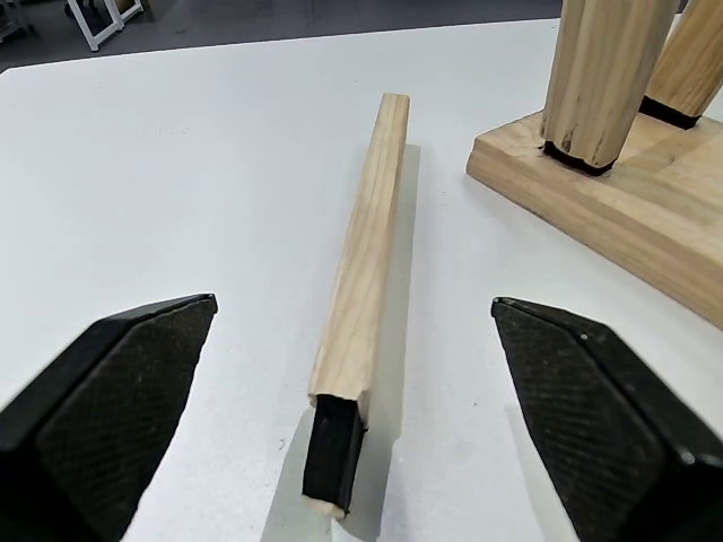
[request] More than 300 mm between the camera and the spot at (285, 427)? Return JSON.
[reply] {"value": false}
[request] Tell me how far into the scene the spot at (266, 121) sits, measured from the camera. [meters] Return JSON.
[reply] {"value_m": 0.272}
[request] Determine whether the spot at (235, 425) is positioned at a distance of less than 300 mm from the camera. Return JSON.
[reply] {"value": true}
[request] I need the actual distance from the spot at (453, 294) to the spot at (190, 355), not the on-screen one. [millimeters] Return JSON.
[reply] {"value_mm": 119}
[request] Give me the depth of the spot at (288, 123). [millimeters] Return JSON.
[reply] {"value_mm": 270}
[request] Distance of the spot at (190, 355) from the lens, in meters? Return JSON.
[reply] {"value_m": 0.088}
